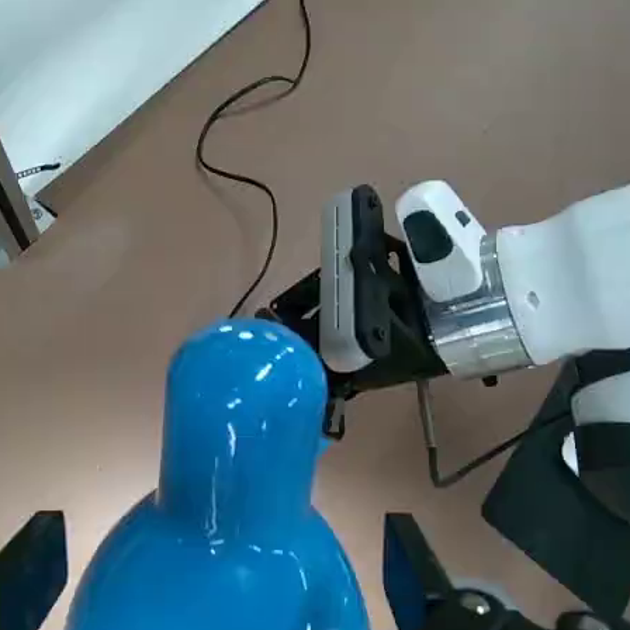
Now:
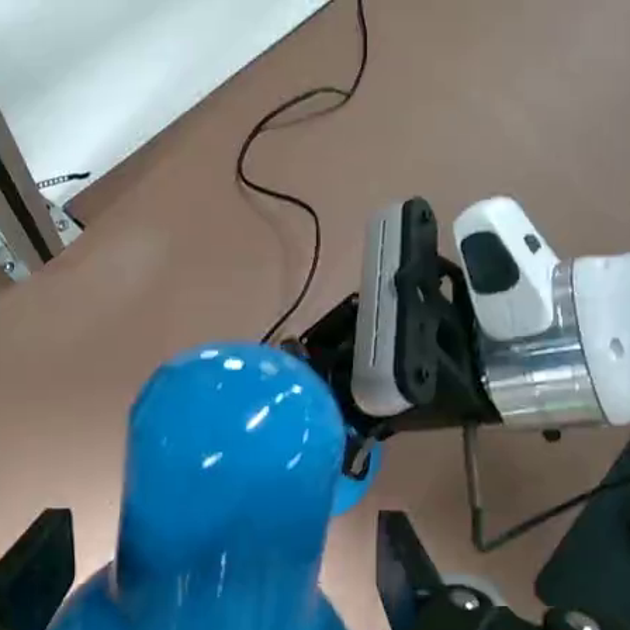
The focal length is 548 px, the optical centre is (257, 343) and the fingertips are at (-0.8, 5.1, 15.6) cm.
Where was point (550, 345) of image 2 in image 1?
[481, 303]
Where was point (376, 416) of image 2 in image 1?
[342, 373]
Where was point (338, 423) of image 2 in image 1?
[321, 374]
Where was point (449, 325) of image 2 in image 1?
[398, 292]
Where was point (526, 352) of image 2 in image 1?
[462, 310]
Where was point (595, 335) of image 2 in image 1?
[517, 292]
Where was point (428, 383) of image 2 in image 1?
[384, 340]
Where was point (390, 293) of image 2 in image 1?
[347, 267]
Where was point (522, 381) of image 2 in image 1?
[461, 336]
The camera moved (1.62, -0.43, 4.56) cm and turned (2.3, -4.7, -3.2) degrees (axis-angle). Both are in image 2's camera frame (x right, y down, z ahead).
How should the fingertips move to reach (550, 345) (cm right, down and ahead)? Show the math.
In image 1: (481, 303)
Lens distortion: small
Corrected for the turn = (481, 303) rotated by (-2.3, 4.7, 3.2) degrees = (536, 338)
Disparity in x = 536 − 550 = -14 px
Pixels from centre = 536 − 257 = 279 px
Depth = (focal length × move right − pixels from centre × move ahead) / disparity = (548 × 1.62 − 279 × 4.56) / (-14) = (887.76 − 1272.24) / (-14) = -384.48 / (-14) = 27.5 cm
Right of the camera ≈ 14.9 cm
Down from the camera ≈ 0.1 cm
From the fingertips = (right, down, depth) − fingertips = (14.9, 0.1, 27.5) − (-0.8, 5.1, 15.6) = (15.7, -5.0, 11.9) cm
Between the fingers? no
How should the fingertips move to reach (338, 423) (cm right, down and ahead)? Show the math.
In image 1: (321, 374)
Lens distortion: small
Corrected for the turn = (321, 374) rotated by (-2.3, 4.7, 3.2) degrees = (365, 402)
Disparity in x = 365 − 338 = 27 px
Pixels from centre = 365 − 257 = 108 px
Depth = (focal length × move right − pixels from centre × move ahead) / disparity = (548 × 1.62 − 108 × 4.56) / 27 = (887.76 − 492.48) / 27 = 395.28 / 27 = 14.6 cm
Right of the camera = (x − centre x) × depth / focal length = (338 − 257) × 14.6 / 548 = 2.2 cm
Down from the camera = (y − centre y) × depth / focal length = (423 − 343) × 14.6 / 548 = 2.1 cm
From the fingertips = (right, down, depth) − fingertips = (2.2, 2.1, 14.6) − (-0.8, 5.1, 15.6) = (3.0, -3.0, -1.0) cm
Between the fingers? no
